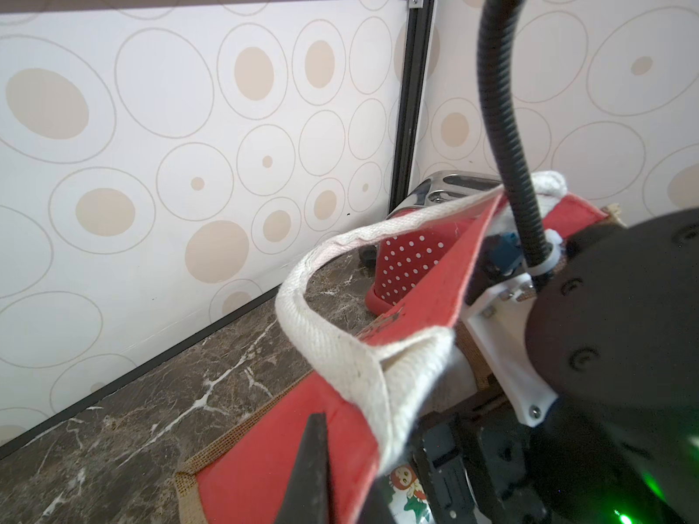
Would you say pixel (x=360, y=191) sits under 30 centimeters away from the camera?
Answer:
no
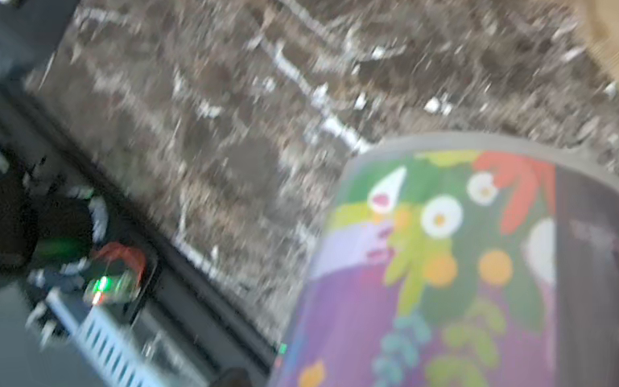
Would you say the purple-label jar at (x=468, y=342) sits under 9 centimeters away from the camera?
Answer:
yes
